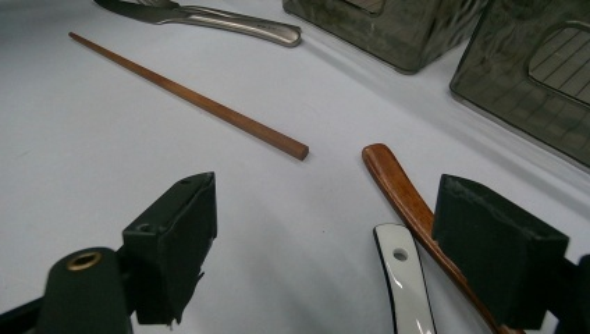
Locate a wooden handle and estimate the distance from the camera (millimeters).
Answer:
[401,188], 152 millimeters

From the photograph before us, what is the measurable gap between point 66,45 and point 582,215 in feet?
1.252

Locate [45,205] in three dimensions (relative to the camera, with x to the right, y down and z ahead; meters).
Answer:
(-0.133, 0.020, 0.160)

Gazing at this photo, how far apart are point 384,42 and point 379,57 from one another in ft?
0.046

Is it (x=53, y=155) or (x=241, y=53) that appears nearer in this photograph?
(x=53, y=155)

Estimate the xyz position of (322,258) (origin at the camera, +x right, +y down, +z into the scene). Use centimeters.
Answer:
(1.2, 4.1, 13.6)

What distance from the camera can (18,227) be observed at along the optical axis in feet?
0.499

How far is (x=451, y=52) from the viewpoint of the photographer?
0.232m

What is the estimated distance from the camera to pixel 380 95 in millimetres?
204

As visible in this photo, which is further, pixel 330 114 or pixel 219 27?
pixel 219 27

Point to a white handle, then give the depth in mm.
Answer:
(405, 277), 118 mm

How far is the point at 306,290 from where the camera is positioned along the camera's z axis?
128mm

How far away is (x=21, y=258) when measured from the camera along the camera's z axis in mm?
142

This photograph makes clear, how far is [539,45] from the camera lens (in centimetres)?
14.9

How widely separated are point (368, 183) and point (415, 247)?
4.2cm

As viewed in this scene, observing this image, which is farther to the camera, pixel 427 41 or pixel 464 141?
pixel 427 41

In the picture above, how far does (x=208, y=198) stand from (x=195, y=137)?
112mm

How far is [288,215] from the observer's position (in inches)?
5.92

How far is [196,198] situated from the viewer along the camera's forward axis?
0.078 m
